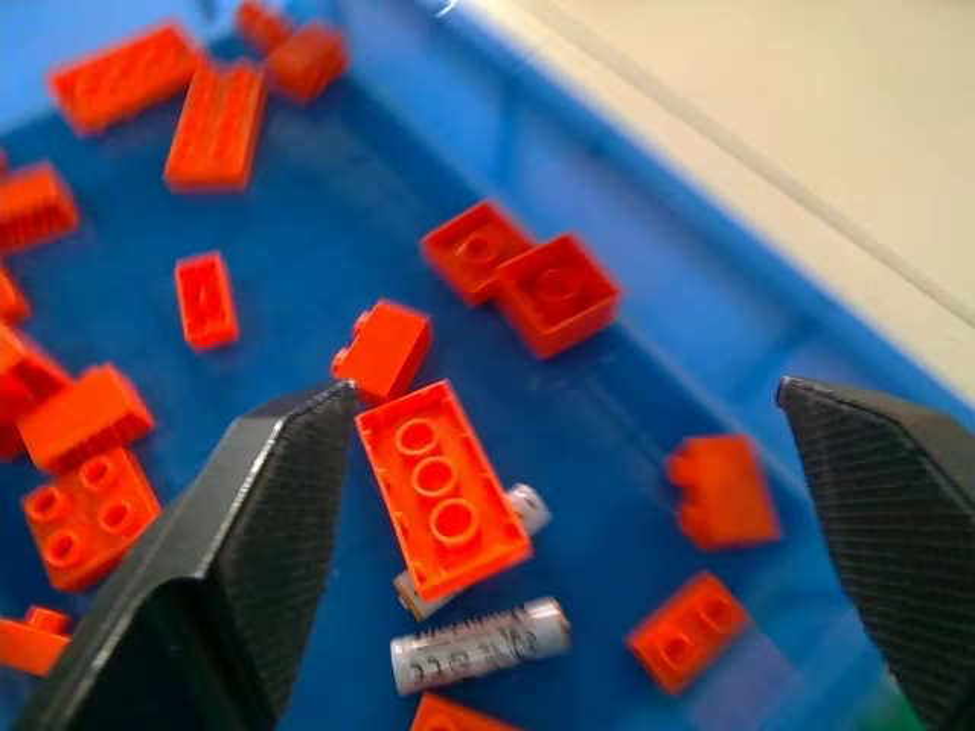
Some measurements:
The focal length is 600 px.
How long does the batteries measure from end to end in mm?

47

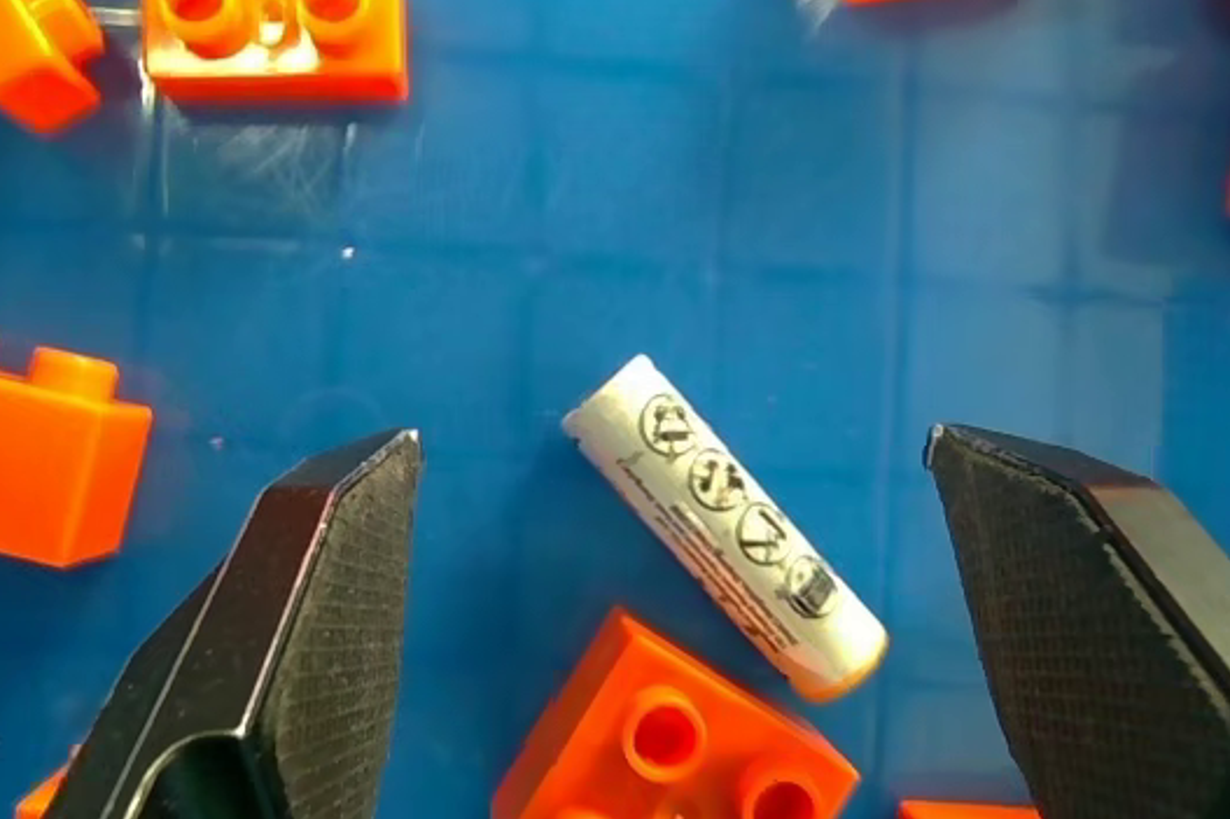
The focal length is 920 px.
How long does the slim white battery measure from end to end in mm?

52

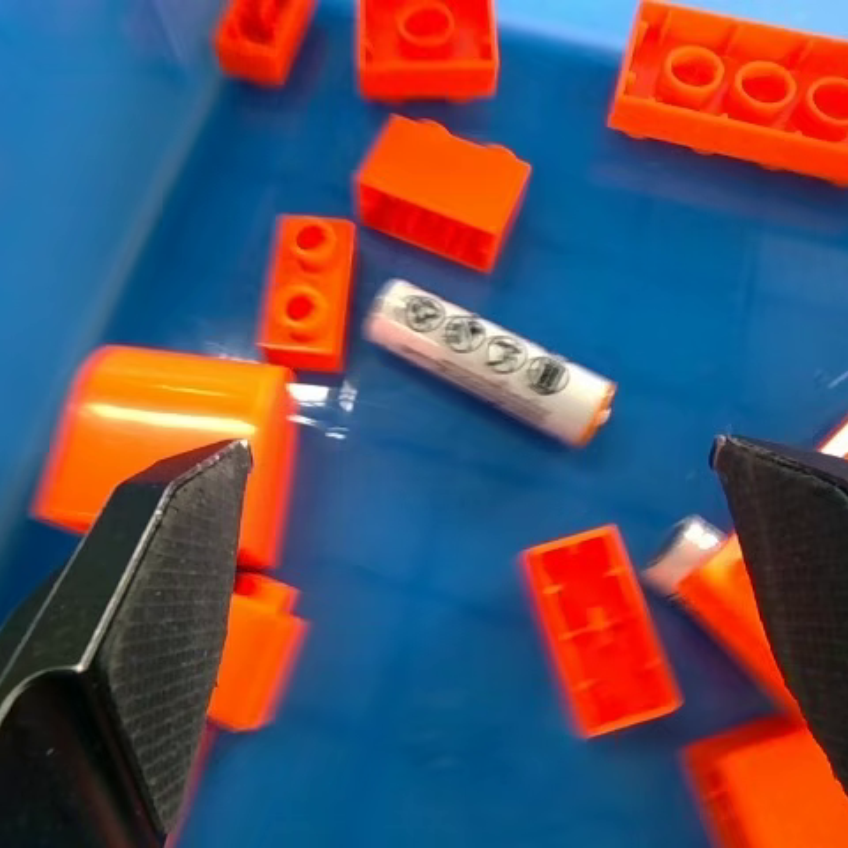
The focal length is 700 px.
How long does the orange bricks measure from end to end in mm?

37

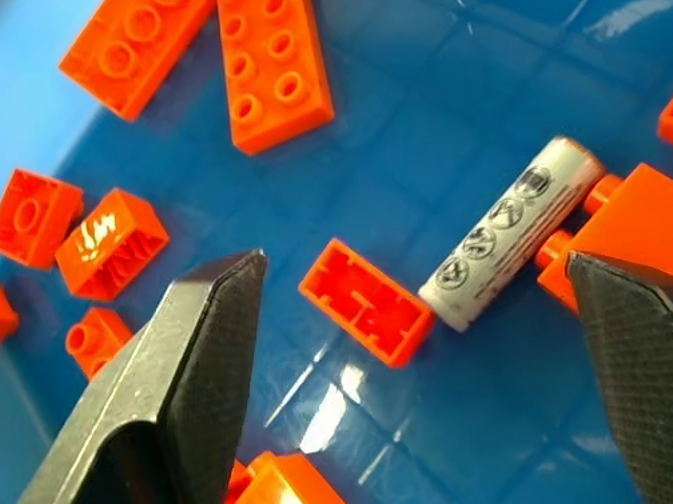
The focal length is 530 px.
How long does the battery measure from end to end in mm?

50

